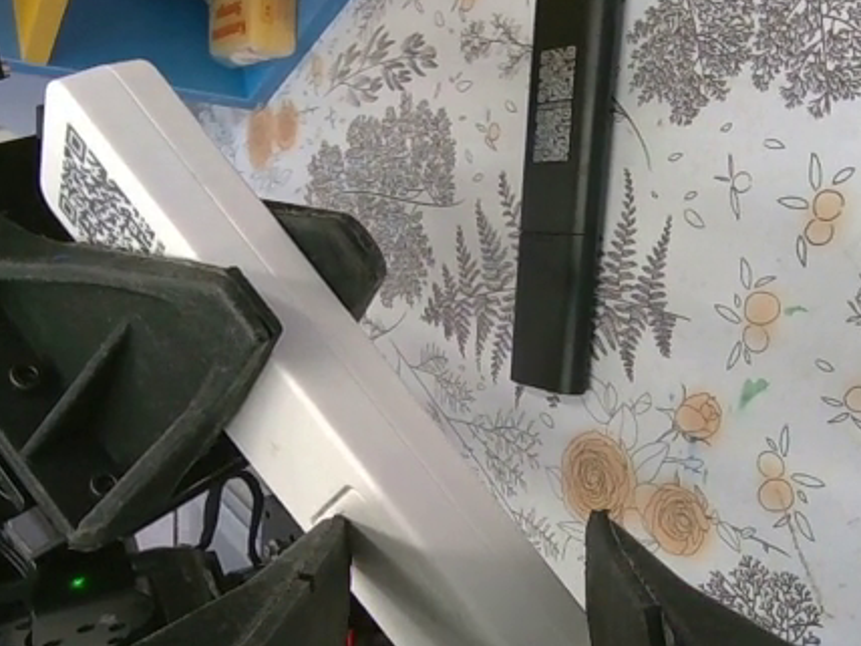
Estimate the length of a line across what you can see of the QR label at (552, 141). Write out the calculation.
Real size ≈ 2.2 cm
Edges: (552, 103), (552, 162)
Size in the image = 162 - 103 = 59 px
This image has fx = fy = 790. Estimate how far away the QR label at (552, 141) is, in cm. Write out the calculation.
Depth = focal length · real size / size in the image = 790 · 2.2 / 59 = 29.5 cm
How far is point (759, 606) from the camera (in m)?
0.267
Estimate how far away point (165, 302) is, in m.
0.132
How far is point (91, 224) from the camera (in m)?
0.149
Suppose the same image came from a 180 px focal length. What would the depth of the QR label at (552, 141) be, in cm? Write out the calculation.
Depth = focal length · real size / size in the image = 180 · 2.2 / 59 = 6.7 cm
